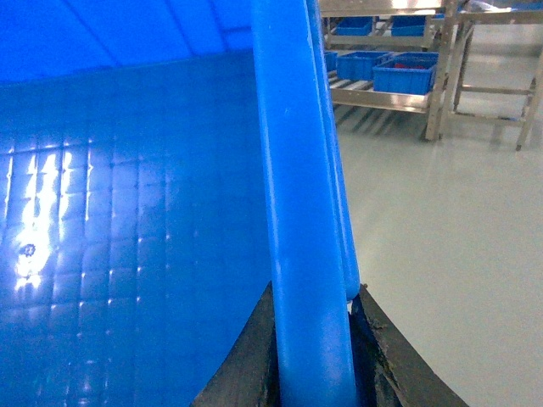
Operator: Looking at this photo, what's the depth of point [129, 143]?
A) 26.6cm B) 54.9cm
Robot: A) 26.6cm
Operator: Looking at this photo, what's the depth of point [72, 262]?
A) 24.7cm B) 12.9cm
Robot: A) 24.7cm
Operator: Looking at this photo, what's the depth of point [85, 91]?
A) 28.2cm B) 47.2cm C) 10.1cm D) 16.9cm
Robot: A) 28.2cm
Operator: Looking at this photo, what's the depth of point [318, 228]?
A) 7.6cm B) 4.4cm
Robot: A) 7.6cm
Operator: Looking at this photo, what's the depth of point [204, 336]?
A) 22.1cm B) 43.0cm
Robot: A) 22.1cm
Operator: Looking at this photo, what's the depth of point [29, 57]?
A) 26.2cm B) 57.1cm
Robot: A) 26.2cm
